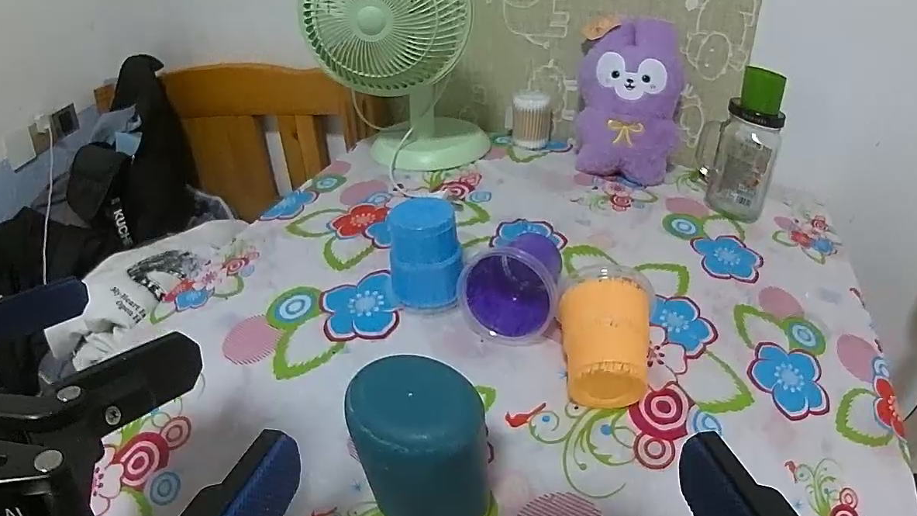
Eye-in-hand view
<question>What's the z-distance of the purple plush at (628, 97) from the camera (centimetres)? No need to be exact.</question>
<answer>54 cm</answer>
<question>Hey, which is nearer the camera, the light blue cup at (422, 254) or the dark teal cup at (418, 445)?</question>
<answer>the dark teal cup</answer>
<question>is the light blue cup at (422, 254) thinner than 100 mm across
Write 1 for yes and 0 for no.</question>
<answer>1</answer>
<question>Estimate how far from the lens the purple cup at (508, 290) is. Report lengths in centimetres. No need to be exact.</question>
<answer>41 cm</answer>
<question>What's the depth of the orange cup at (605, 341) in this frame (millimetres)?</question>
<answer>301 mm</answer>
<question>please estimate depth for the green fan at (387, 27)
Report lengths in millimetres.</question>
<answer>463 mm</answer>
